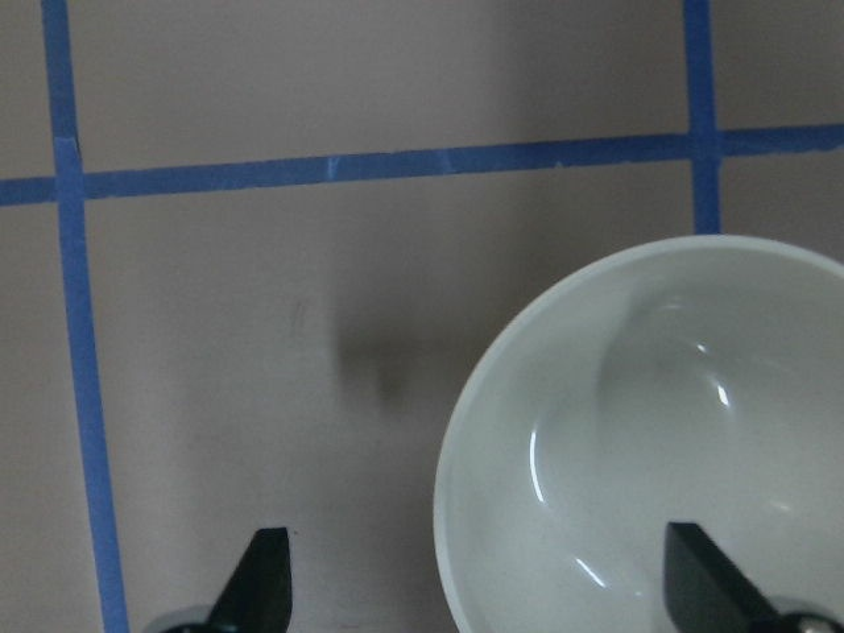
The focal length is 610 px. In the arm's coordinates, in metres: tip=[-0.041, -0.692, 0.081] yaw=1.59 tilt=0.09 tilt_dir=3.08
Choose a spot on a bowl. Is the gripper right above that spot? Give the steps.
Bowl: pixel (666, 388)
Going straight down, the gripper lands at: (457, 460)
Gap right in the picture ~ 0.079 m
Gap up in the picture ~ 0.027 m
Picture right, in the arm's axes = (cos(yaw), sin(yaw)) = (cos(1.59), sin(1.59)) = (-0.019, 1.000)
Picture up, in the arm's axes = (-sin(yaw), cos(yaw)) = (-1.000, -0.019)
Move = gap right * picture right + gap up * picture up = 0.079 * (-0.019, 1.000) + 0.027 * (-1.000, -0.019) = (-0.029, 0.078) m
New position = tip + move = (-0.041, -0.692) + (-0.029, 0.078) = (-0.070, -0.614) m
Length of the move = sqrt((-0.029)**2 + 0.078**2) = 0.083 m
Lined up (within 0.02 m)? 0.083 >= 0.02, so no
